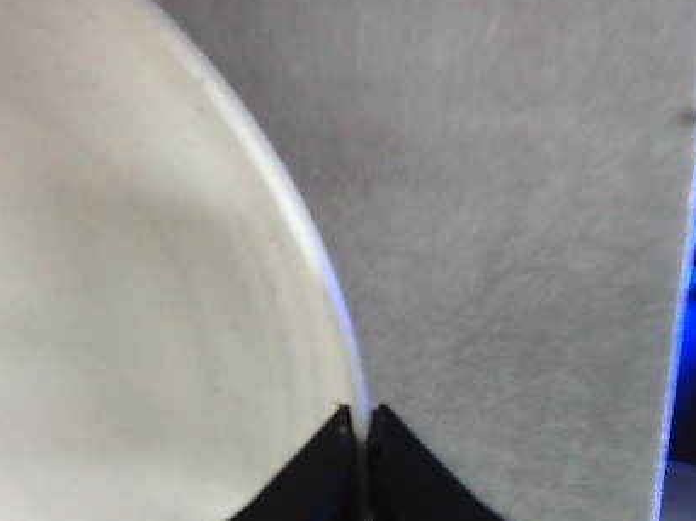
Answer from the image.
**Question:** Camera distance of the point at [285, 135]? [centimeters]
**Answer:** Roughly 32.9 centimeters.

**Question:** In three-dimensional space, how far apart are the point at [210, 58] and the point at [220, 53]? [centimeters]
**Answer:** Roughly 0.5 centimeters.

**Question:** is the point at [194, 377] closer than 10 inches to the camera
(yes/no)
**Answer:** Yes.

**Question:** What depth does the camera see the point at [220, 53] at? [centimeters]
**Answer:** Roughly 33.3 centimeters.

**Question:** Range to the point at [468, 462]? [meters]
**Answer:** Roughly 0.324 meters.

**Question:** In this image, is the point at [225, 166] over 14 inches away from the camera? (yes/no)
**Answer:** No.

